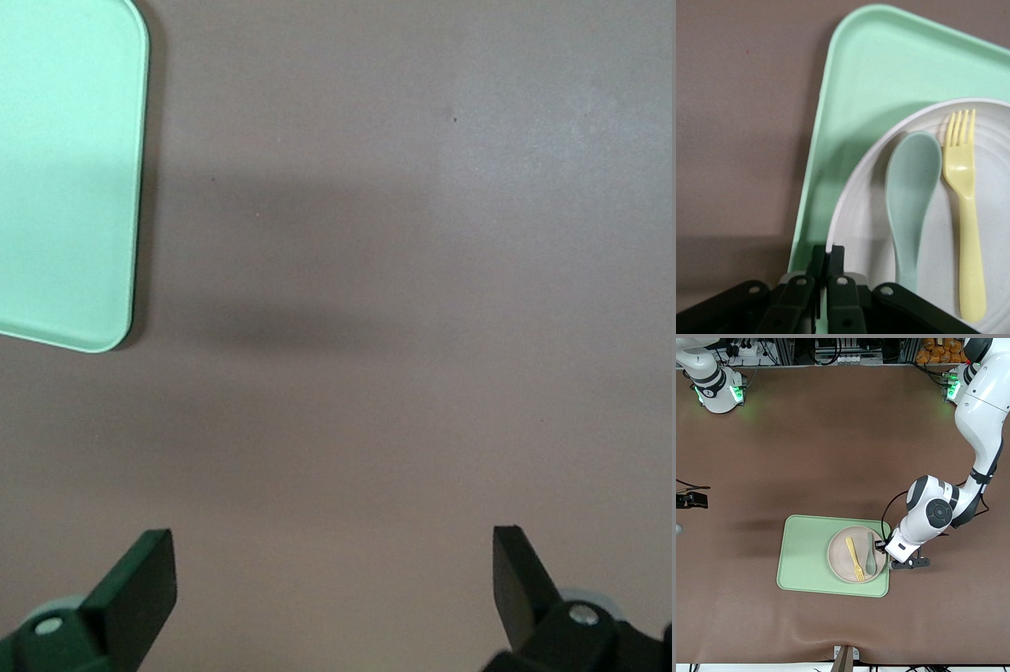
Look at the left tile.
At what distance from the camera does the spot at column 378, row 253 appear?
roughly 40 centimetres
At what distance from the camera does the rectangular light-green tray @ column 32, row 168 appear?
roughly 42 centimetres
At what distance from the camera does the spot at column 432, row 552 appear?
roughly 48 centimetres
